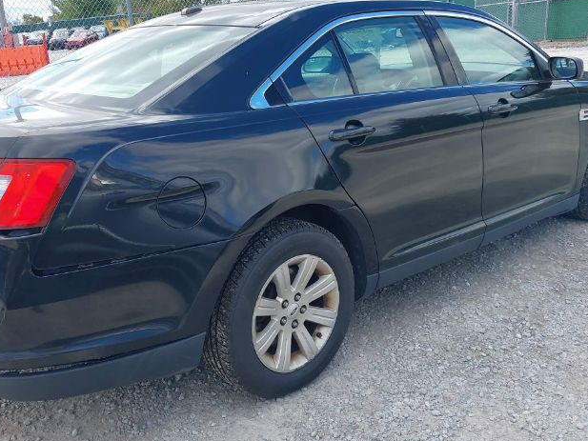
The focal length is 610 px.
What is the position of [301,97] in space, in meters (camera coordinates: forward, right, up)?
(2.61, 0.03, 0.53)

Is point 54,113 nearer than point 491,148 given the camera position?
Yes

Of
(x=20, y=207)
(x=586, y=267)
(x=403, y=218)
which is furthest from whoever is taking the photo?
(x=586, y=267)

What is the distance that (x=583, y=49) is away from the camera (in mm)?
17916

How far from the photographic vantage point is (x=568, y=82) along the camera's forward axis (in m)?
4.01

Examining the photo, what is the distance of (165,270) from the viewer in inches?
83.3

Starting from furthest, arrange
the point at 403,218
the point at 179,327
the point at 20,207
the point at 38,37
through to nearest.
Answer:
the point at 38,37, the point at 403,218, the point at 179,327, the point at 20,207

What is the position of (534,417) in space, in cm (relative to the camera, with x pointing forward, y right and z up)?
(252, 95, -78)

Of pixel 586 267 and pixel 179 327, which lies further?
pixel 586 267

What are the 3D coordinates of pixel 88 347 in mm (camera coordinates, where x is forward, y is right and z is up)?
(2035, -695, -427)

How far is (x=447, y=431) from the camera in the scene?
244cm

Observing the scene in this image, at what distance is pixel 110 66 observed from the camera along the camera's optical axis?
2.85m

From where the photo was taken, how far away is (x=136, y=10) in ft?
32.9

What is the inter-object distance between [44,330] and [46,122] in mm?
728

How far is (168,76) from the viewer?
2.46m

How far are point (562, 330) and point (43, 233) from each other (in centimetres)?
253

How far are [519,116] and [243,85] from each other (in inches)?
73.5

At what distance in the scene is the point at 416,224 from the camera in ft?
10.1

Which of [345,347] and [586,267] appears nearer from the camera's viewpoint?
[345,347]

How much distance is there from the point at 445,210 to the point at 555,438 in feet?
3.95

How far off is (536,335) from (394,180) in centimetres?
108

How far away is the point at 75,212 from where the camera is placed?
75.5 inches

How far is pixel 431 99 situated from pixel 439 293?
45.8 inches
